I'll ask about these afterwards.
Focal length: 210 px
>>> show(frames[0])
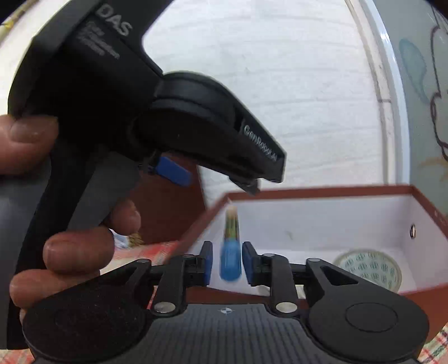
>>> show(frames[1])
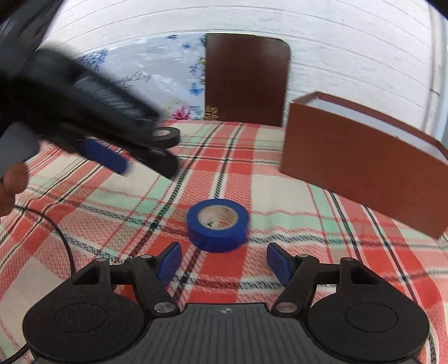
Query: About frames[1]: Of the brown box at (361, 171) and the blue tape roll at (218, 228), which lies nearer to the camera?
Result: The blue tape roll.
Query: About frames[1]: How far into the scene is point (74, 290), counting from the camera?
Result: About 0.054 m.
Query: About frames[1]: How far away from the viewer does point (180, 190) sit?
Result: About 0.246 m.
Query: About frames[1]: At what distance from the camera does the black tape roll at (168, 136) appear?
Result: About 0.358 m.
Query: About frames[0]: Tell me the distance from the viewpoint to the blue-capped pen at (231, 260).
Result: About 0.120 m.
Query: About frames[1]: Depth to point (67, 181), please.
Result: About 0.247 m.
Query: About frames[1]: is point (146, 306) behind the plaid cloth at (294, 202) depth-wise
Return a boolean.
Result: False
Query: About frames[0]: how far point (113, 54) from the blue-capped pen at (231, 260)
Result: About 0.119 m.
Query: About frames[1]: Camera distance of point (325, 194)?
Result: About 0.252 m.
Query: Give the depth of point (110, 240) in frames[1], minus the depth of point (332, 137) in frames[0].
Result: -0.254 m.
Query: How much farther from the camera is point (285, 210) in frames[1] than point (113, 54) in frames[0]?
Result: 0.168 m.
